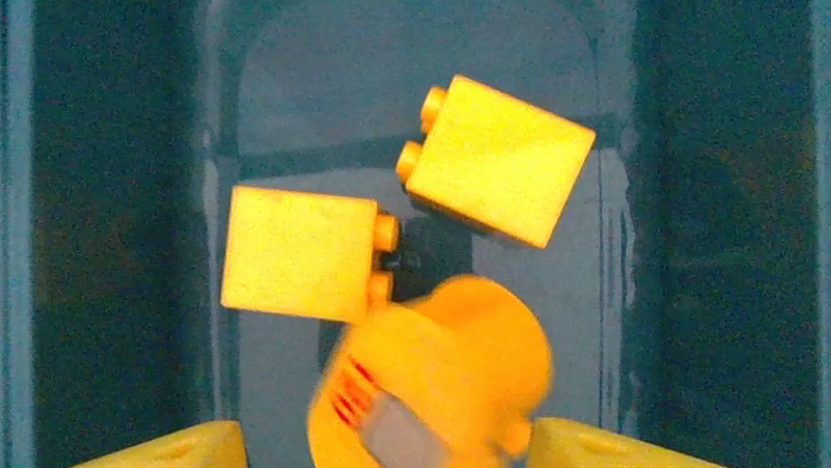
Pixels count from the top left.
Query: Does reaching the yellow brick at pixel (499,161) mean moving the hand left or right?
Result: Should be right.
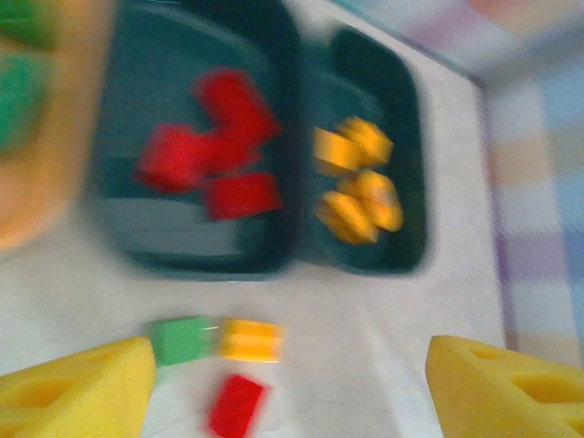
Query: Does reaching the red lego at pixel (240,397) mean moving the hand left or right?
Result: Should be left.
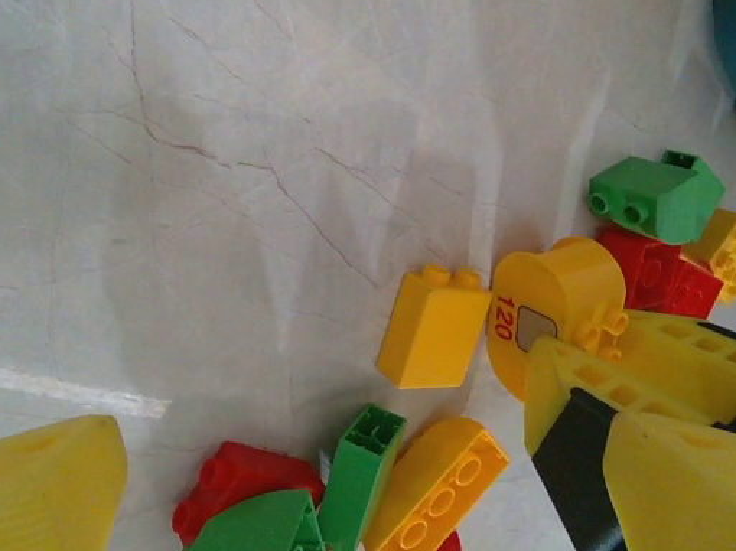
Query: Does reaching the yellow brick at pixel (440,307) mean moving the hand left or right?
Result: Should be right.
